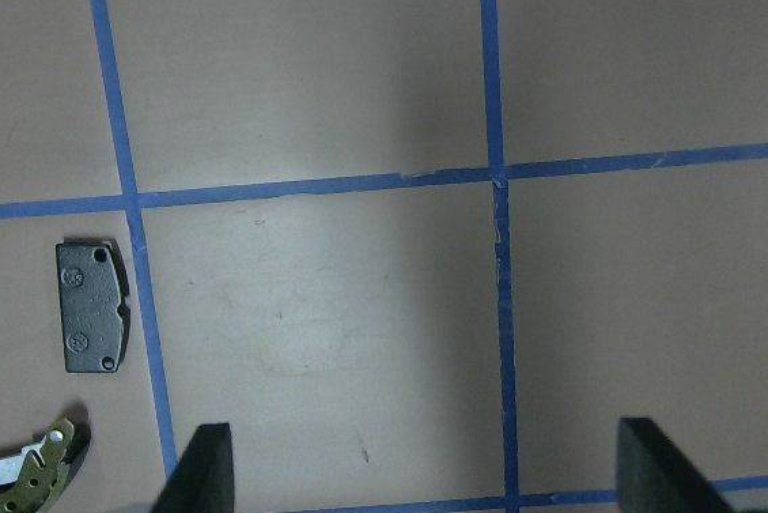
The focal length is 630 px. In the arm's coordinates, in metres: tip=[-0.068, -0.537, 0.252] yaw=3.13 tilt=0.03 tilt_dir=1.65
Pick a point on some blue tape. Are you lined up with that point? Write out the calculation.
Blue tape: pixel (113, 117)
Spot straight below the gripper: (392, 238)
Offset right in the image ≈ -0.177 m
Offset up in the image ≈ 0.084 m
Image right, in the arm's axes = (cos(yaw), sin(yaw)) = (cos(3.13), sin(3.13)) = (-1.000, 0.012)
Image up, in the arm's axes = (-sin(yaw), cos(yaw)) = (-0.012, -1.000)
Move = offset right × image right + offset up × image up = -0.177 × (-1.000, 0.012) + 0.084 × (-0.012, -1.000) = (0.176, -0.086) m
Goal = tip + move = (-0.068, -0.537) + (0.176, -0.086) = (0.108, -0.623) m
Distance to move = √(0.176² + (-0.086)²) = 0.196 m
Lined up (within 0.02 m)? 0.196 ≥ 0.02, so no
